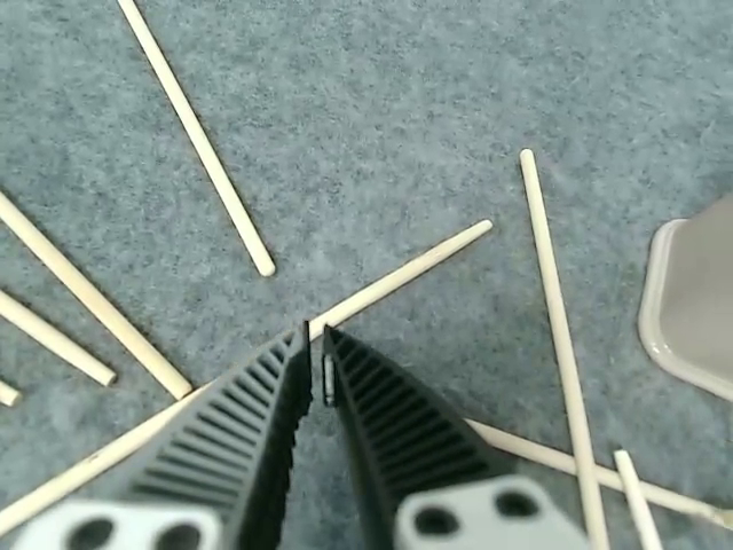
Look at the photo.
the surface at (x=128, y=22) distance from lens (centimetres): 20.3
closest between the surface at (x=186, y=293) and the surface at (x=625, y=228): surface at (x=186, y=293)
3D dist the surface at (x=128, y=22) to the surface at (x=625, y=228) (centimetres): 20.9
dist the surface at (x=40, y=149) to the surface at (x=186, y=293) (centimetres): 7.4
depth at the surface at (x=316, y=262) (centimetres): 17.6
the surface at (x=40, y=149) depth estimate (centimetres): 17.8
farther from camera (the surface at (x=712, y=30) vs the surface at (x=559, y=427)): surface at (x=712, y=30)
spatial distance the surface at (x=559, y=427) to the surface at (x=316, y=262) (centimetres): 9.5
